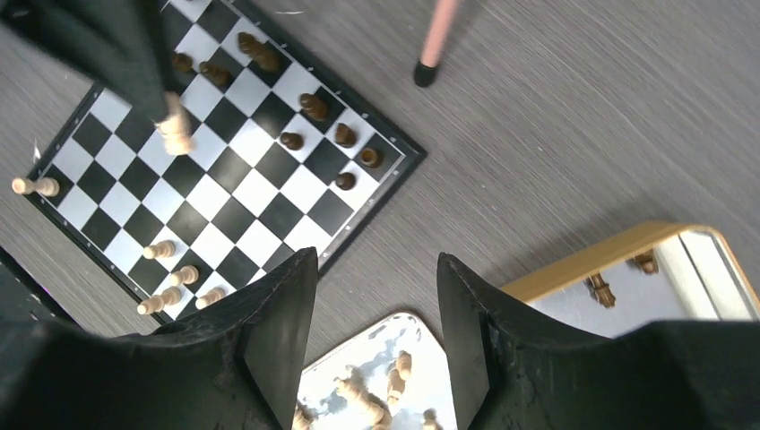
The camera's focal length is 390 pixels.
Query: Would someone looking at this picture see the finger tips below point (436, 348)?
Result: no
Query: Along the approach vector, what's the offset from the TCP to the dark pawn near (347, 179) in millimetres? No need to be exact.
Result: 152 mm
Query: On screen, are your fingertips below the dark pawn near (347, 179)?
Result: yes
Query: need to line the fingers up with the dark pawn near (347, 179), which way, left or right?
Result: left
